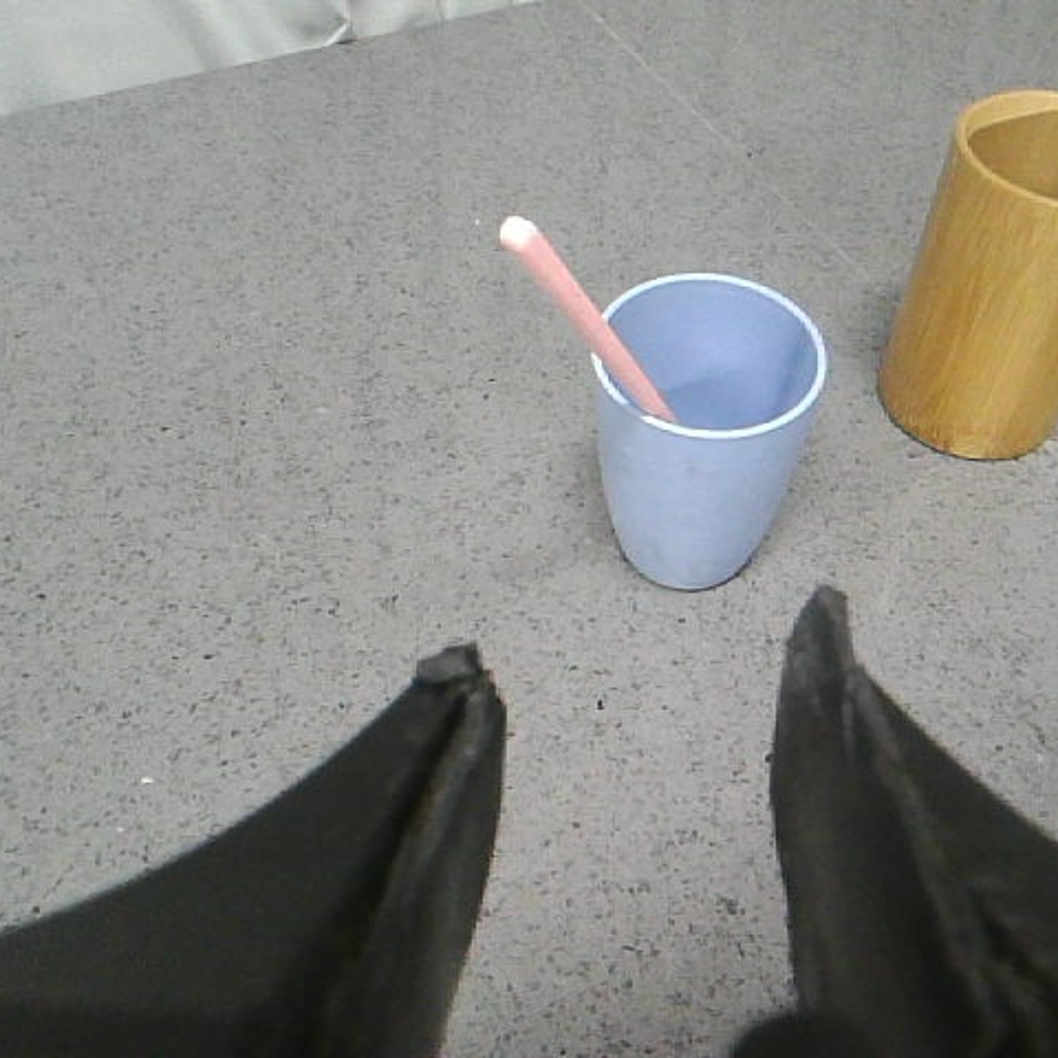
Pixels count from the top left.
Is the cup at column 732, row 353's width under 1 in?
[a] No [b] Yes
[a] No
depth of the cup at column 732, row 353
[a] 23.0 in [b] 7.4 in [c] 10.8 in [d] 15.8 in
[d] 15.8 in
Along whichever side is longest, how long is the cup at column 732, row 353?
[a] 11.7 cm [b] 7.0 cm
[a] 11.7 cm
